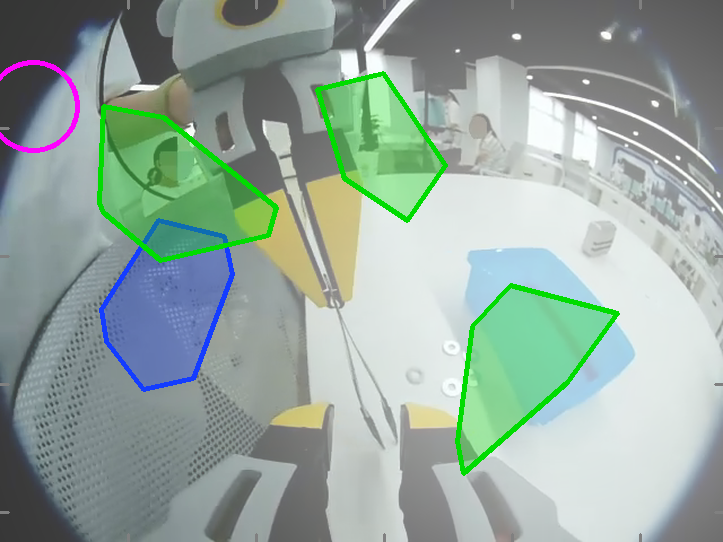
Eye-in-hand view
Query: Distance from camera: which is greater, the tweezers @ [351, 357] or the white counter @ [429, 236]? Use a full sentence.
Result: In terms of distance to the camera, between the tweezers @ [351, 357] and the white counter @ [429, 236] the larger belongs to the white counter.
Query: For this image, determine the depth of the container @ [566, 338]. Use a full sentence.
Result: The distance from the camera to the container @ [566, 338] is 17.5 centimeters.
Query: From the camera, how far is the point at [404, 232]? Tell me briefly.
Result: The depth of the point at [404, 232] is 35.8 centimeters.
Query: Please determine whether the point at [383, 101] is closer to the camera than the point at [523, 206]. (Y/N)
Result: N.
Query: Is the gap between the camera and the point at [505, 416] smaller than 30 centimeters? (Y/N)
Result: Y.
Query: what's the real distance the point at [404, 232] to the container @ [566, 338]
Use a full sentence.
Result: The Euclidean distance from the point at [404, 232] to the container @ [566, 338] measures 27.1 centimeters.
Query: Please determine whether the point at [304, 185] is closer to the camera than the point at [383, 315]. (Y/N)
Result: Y.
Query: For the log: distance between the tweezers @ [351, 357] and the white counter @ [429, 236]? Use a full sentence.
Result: The distance from the tweezers @ [351, 357] to the white counter @ [429, 236] is 23.5 centimeters.
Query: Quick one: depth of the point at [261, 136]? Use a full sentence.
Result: The point at [261, 136] lies at roughly 7.6 centimeters from the camera.
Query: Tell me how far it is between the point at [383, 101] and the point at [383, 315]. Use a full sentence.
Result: The distance separating the point at [383, 101] and the point at [383, 315] is roughly 438.4 centimeters.
